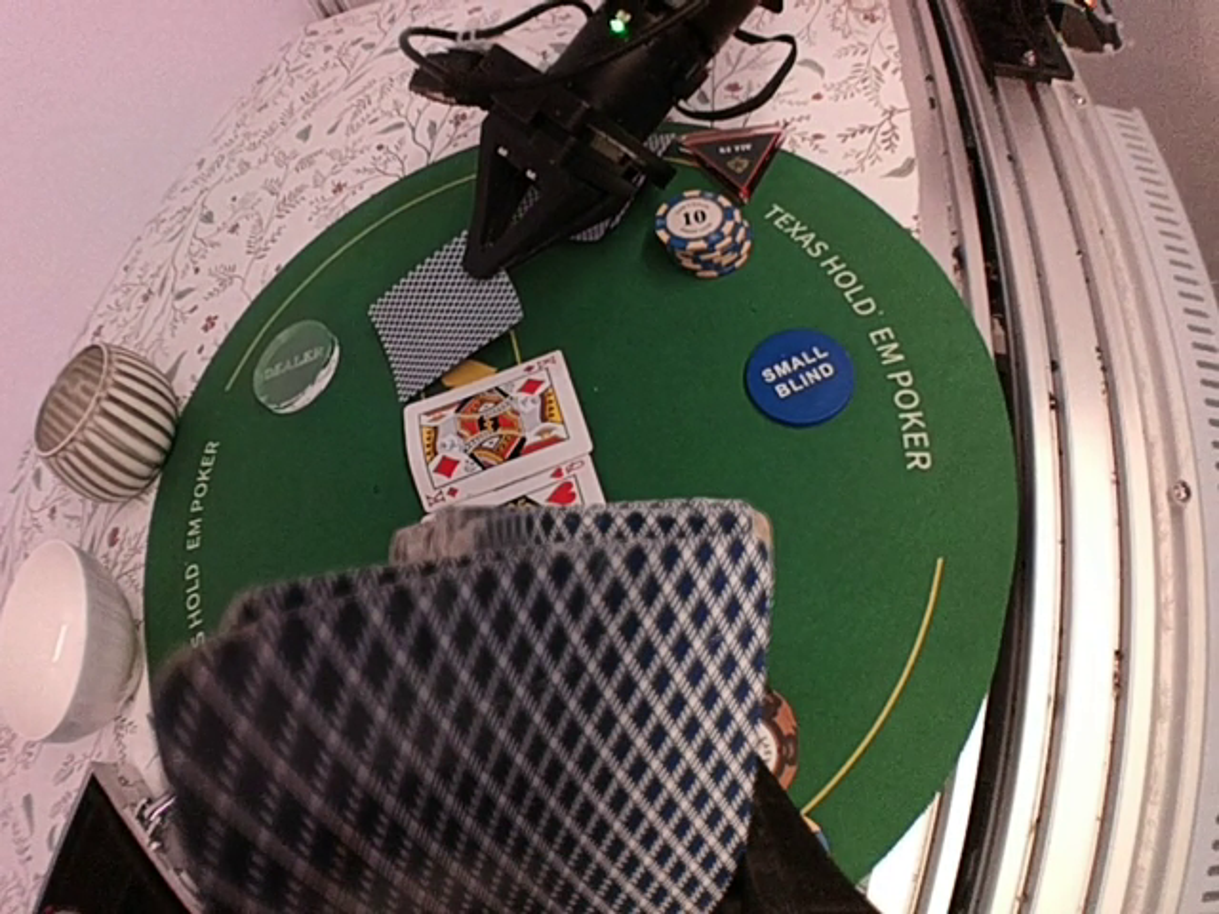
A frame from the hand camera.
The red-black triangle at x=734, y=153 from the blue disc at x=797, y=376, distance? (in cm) About 15.3 cm.
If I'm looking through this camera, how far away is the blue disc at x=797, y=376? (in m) About 0.273 m.
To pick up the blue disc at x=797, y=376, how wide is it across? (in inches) About 1.9 in.
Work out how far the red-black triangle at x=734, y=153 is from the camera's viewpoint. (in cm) About 34.1 cm.
